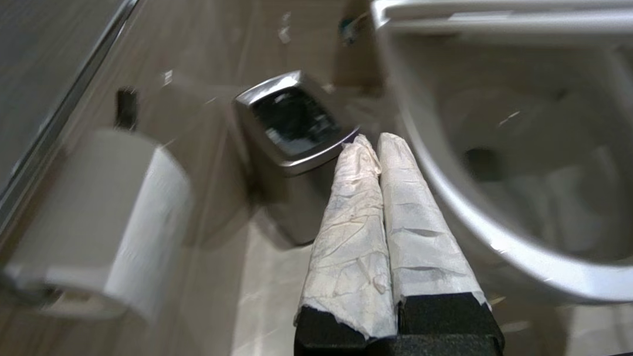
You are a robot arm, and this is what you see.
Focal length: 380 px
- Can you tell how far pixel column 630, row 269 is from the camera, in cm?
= 36
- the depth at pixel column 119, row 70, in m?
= 0.36
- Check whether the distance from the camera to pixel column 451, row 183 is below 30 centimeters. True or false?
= false
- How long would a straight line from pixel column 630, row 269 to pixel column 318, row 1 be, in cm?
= 87
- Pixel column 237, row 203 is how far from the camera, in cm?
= 79
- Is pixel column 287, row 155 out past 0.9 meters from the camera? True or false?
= false
